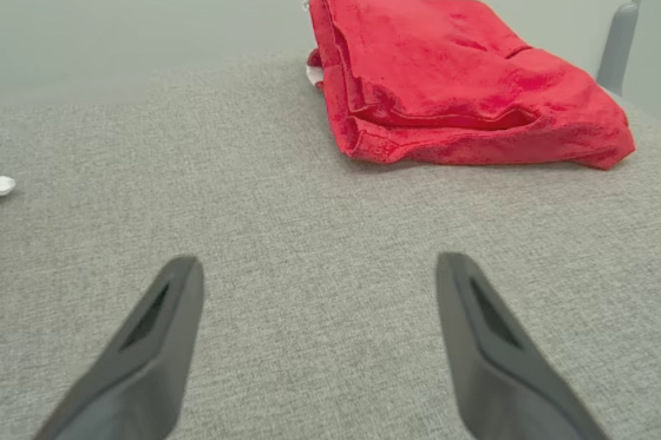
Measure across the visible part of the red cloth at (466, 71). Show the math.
Real size ≈ 14.6 cm
Opposite edges: (322, 68), (588, 75)
Size in pixels = √((588 - 322)² + (75 - 68)²) = 266 px
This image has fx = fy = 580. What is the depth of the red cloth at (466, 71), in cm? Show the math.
Distance = focal length × real size / size in pixels = 580 × 14.6 / 266 = 31.8 cm
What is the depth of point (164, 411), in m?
0.084
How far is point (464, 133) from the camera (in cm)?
29.3
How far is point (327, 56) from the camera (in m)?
0.336
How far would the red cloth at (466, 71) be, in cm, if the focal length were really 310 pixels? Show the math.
Distance = focal length × real size / size in pixels = 310 × 14.6 / 266 = 17.0 cm
